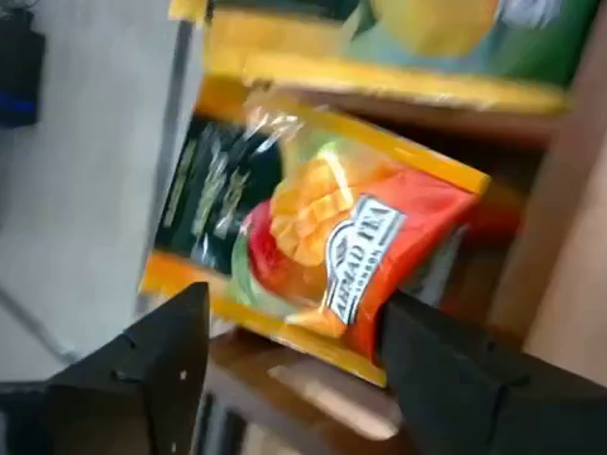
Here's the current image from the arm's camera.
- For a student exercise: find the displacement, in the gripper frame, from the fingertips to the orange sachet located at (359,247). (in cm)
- Right by 1.5 centimeters, up by 1.6 centimeters, forward by 0.1 centimeters
